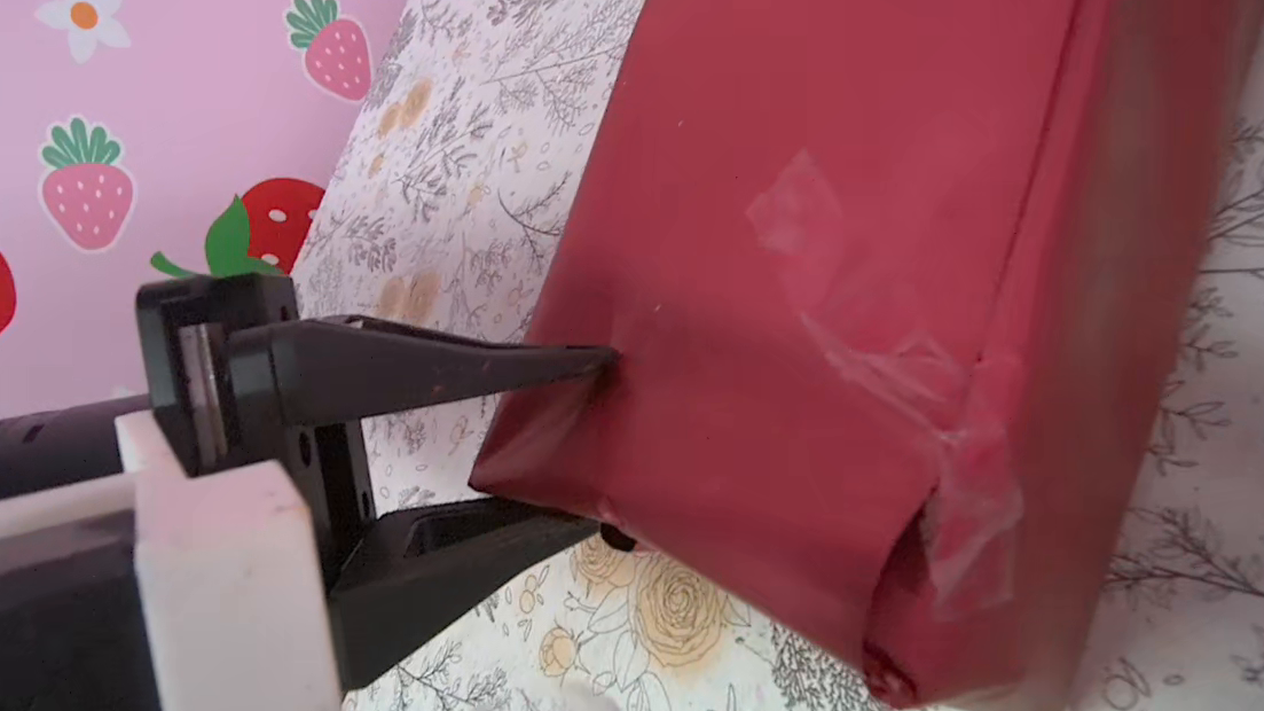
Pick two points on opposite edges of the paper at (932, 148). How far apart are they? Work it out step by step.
True span ≈ 14.7 cm
Edge pixels: (627, 51), (1206, 236)
Apparent span = √((1206 − 627)² + (236 − 51)²) = 608 px
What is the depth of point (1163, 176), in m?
0.14
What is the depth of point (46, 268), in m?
0.62
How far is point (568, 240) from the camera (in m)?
0.23
